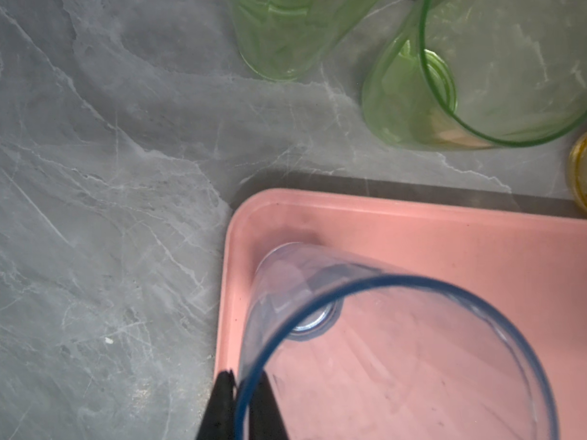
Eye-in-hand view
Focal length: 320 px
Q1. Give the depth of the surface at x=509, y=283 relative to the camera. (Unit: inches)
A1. around 9.9 in

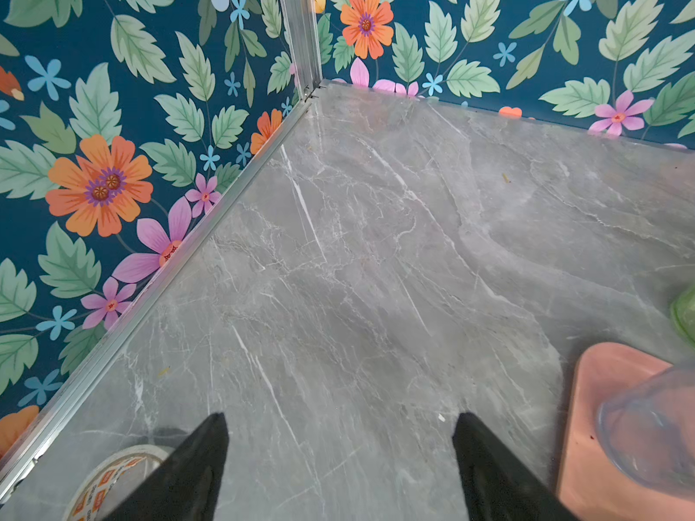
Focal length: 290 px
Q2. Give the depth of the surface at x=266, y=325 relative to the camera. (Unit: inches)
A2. around 11.5 in

